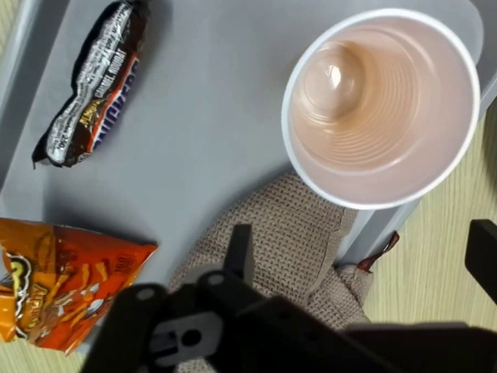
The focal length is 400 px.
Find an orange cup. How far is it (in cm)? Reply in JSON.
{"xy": [380, 110], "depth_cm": 27.0}
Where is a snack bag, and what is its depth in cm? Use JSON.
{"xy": [79, 285], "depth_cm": 27.6}
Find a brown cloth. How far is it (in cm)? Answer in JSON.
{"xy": [292, 235], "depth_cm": 30.4}
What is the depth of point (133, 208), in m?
0.314
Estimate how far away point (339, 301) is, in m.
0.337
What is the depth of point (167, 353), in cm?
10.2
